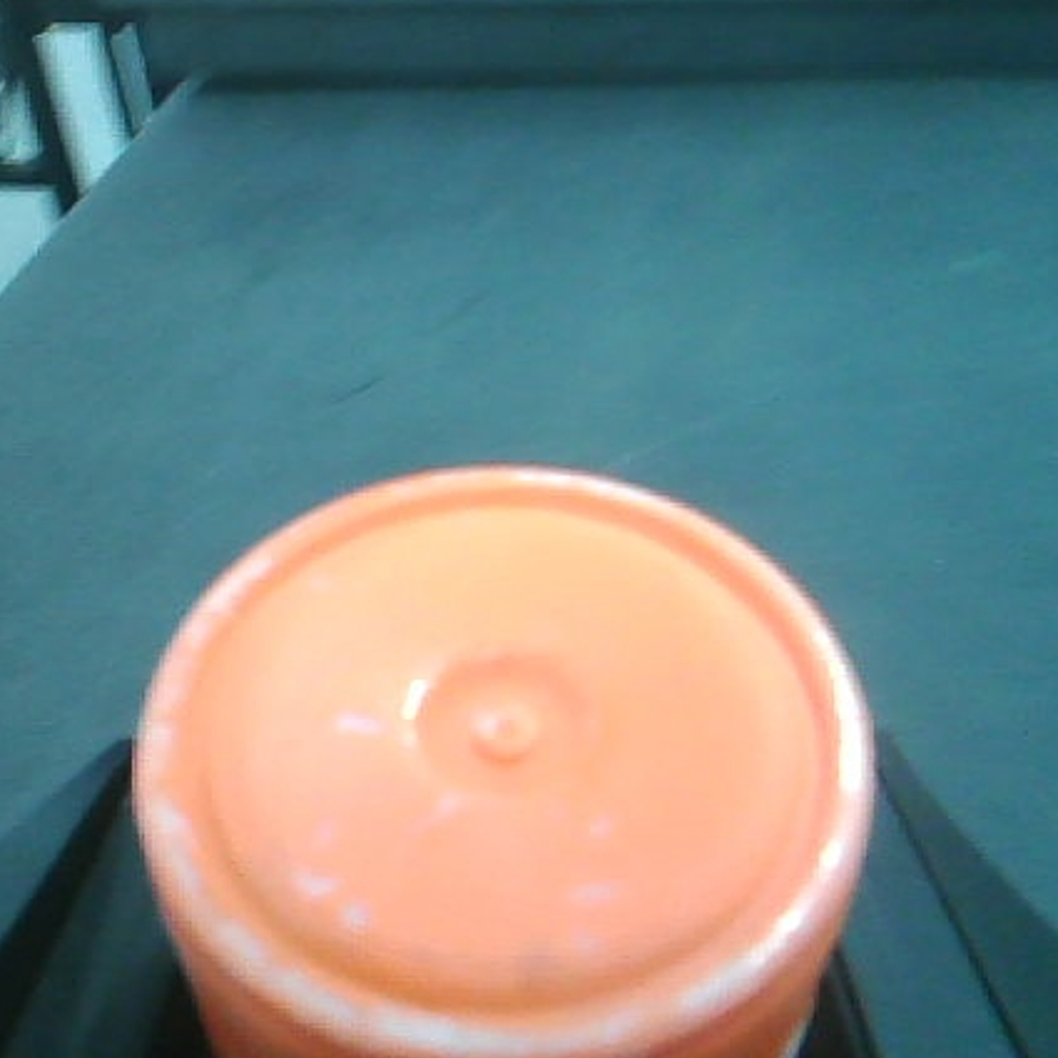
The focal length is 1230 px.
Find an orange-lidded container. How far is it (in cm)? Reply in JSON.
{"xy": [501, 763], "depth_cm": 8.4}
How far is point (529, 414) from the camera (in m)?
0.440
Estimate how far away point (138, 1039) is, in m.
0.084
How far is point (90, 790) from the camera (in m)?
0.101
